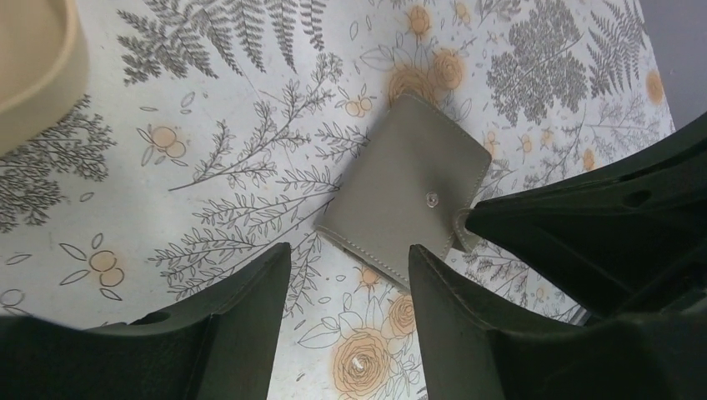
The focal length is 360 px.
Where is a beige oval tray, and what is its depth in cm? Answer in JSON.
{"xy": [42, 42], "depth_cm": 14.7}
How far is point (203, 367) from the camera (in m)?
0.06
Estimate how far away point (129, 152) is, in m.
0.16
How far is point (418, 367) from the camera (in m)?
0.23
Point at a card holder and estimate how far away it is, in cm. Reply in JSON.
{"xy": [398, 207], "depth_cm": 20.3}
